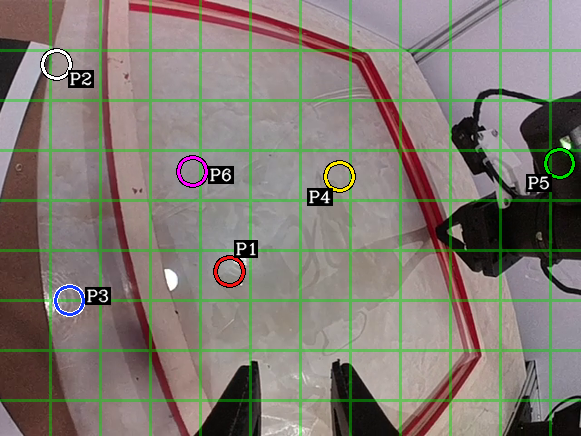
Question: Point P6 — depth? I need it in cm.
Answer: 19.3

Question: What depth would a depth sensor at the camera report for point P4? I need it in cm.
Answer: 27.8

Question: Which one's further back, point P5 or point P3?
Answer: point P5

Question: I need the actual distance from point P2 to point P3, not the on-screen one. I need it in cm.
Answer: 14.7

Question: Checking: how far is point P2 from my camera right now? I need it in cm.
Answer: 15.1

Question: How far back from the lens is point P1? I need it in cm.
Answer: 18.5

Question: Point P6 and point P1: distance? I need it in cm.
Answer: 6.6

